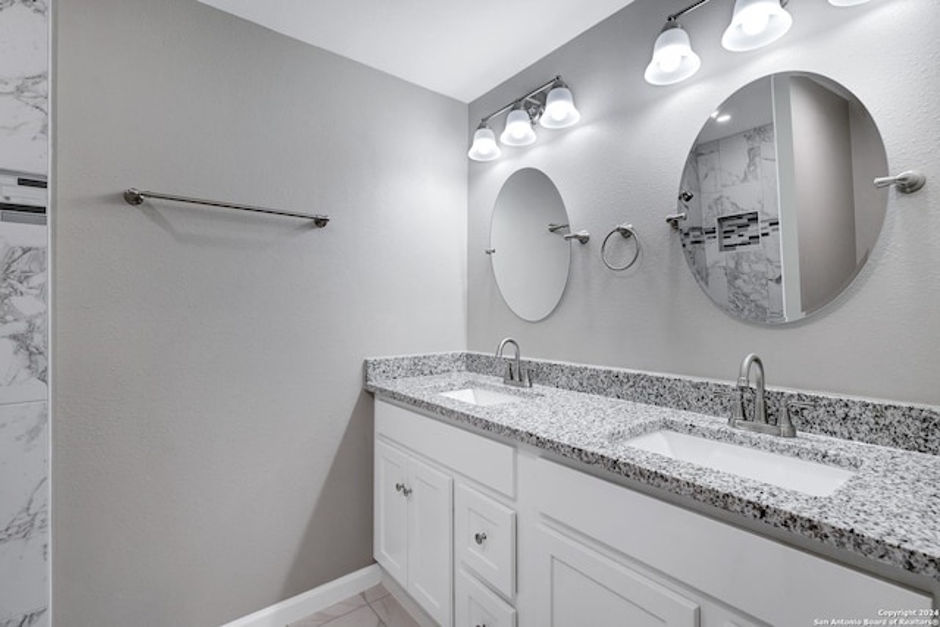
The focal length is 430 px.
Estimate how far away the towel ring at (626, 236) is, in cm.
158.1
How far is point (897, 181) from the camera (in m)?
1.01
